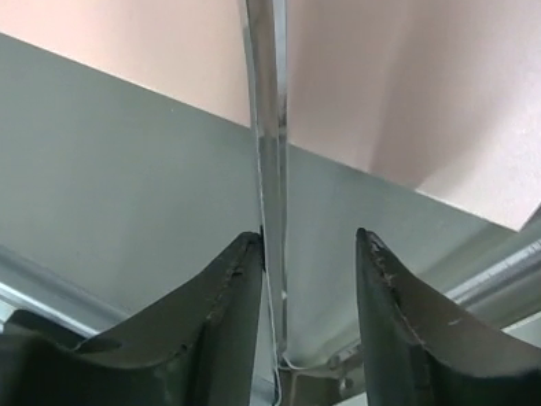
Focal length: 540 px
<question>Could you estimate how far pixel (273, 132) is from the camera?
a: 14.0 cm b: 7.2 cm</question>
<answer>a</answer>
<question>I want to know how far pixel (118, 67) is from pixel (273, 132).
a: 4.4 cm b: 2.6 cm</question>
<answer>a</answer>
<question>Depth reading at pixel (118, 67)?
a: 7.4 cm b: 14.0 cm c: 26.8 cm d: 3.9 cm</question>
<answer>b</answer>
